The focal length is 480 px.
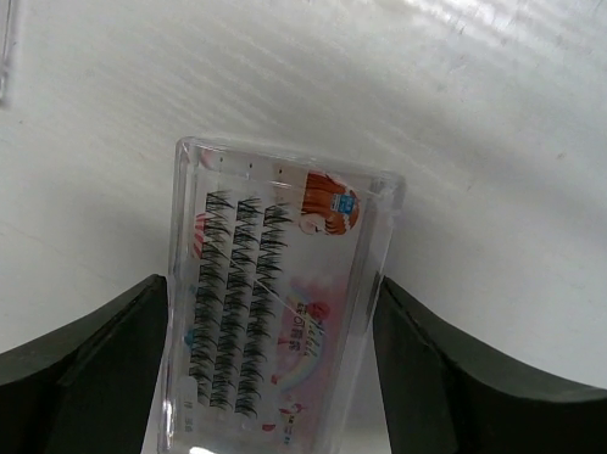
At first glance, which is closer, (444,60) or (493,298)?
(444,60)

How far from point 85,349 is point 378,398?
0.107 m

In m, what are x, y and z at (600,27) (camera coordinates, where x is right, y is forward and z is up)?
(0.073, 0.119, 0.049)

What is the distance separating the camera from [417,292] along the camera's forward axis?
149 mm

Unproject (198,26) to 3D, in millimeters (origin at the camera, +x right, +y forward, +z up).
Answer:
(-29, 129, 54)

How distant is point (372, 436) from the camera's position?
169mm

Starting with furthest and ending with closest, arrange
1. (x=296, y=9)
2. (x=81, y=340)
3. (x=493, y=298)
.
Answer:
(x=493, y=298), (x=296, y=9), (x=81, y=340)

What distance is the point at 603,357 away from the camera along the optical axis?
149mm

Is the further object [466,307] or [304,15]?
[466,307]

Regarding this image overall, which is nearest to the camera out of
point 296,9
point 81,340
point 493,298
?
point 81,340

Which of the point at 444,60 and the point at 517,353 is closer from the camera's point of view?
the point at 444,60

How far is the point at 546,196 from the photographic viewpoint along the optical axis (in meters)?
0.135

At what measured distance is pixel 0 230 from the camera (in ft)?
0.515

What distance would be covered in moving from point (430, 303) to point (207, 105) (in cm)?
9.0

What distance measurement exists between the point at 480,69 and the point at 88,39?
10.8 centimetres

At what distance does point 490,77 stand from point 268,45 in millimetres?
59

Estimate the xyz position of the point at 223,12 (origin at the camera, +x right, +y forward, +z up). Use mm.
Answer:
(-21, 127, 57)

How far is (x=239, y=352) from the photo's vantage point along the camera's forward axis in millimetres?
155

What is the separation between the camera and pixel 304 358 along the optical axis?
0.509 feet

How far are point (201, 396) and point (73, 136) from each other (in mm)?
95

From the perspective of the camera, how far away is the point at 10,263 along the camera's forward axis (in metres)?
0.161

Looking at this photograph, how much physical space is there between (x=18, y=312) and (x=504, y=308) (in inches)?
6.52

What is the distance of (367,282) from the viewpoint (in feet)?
0.480
